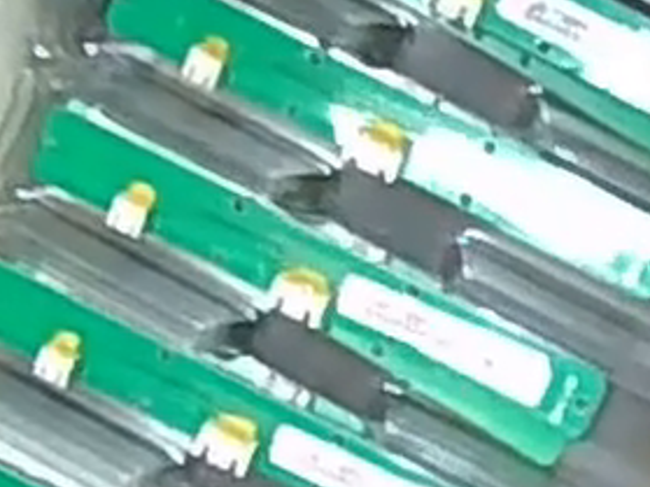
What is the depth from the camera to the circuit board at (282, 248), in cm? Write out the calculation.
Edges: (39, 136), (594, 422)
True size parallel to the image plane ≈ 14.1 cm
Size in pixels = √((594 - 39)² + (422 - 136)²) = 624 px
Focal length ≈ 1760 px
Depth = focal length × true size / size in pixels = 1760 × 14.1 / 624 = 39.8 cm
